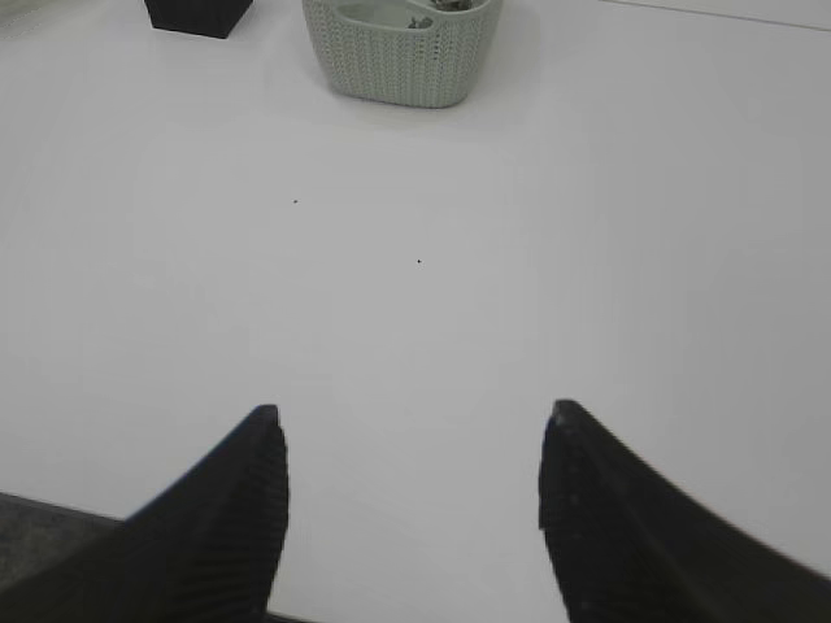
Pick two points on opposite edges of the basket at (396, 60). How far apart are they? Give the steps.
Real size ~ 13.2 cm
Edge pixels: (316, 54), (486, 54)
Size in the image = 486 - 316 = 170 px
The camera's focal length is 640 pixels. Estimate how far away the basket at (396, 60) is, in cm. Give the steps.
Depth = focal length * real size / size in the image = 640 * 13.2 / 170 = 49.7 cm
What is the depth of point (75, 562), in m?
0.070
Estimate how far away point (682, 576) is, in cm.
6.6
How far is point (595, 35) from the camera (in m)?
0.593
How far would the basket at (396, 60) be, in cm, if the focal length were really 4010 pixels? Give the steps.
Depth = focal length * real size / size in the image = 4010 * 13.2 / 170 = 311.4 cm
